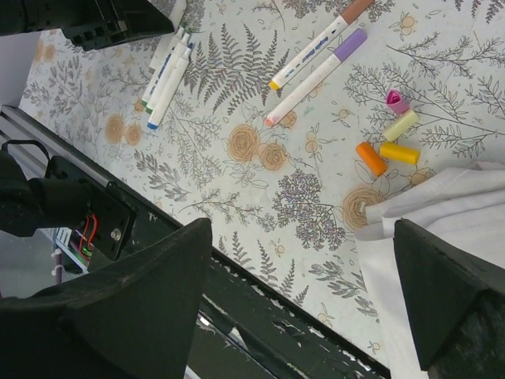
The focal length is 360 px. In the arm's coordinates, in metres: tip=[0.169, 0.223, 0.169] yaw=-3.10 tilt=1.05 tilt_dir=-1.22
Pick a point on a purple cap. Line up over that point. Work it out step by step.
Purple cap: at (356, 39)
Where the gripper would land: (399, 221)
Offset right in the picture ≈ -0.032 m
Offset up in the picture ≈ 0.159 m
Picture right, in the arm's axes = (cos(yaw), sin(yaw)) = (cos(-3.10), sin(-3.10)) = (-0.999, -0.042)
Picture up, in the arm's axes = (-sin(yaw), cos(yaw)) = (0.042, -0.999)
Move = offset right · picture right + offset up · picture up = -0.032 · (-0.999, -0.042) + 0.159 · (0.042, -0.999) = (0.039, -0.157) m
New position = tip + move = (0.169, 0.223) + (0.039, -0.157) = (0.208, 0.066) m
Distance to move = √(0.039² + (-0.157)²) = 0.162 m
Lined up before the move (within 0.02 m)? 0.162 ≥ 0.02, so no
